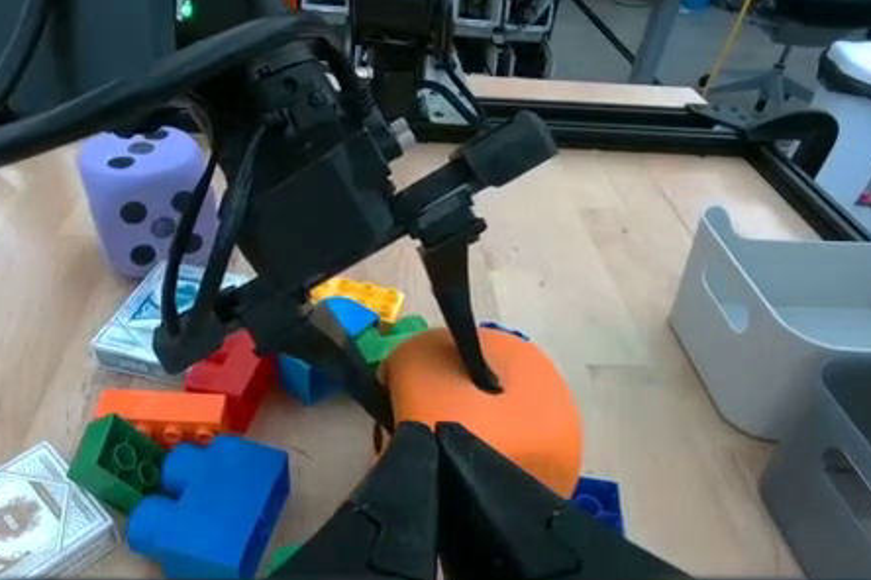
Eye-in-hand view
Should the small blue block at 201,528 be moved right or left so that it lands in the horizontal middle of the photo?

right

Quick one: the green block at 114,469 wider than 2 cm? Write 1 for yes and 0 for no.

1

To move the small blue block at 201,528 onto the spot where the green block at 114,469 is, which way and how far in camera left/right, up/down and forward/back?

left by 4.4 cm, up by 2.2 cm, forward by 1.7 cm

